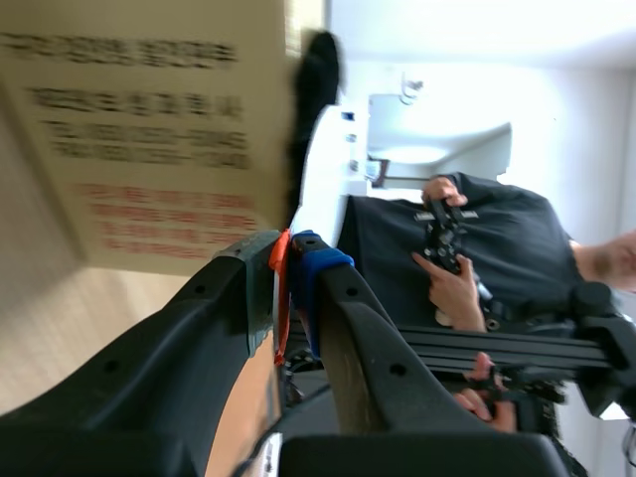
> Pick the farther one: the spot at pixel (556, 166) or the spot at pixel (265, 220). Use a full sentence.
Ranking the spot at pixel (556, 166) and the spot at pixel (265, 220) by depth, the farther comes out as the spot at pixel (556, 166).
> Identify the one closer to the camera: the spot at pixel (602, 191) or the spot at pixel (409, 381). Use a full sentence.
Between the spot at pixel (602, 191) and the spot at pixel (409, 381), the one more in the foreground is the spot at pixel (409, 381).
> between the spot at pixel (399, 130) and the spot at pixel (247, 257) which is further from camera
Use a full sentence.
In terms of distance to the camera, between the spot at pixel (399, 130) and the spot at pixel (247, 257) the larger belongs to the spot at pixel (399, 130).
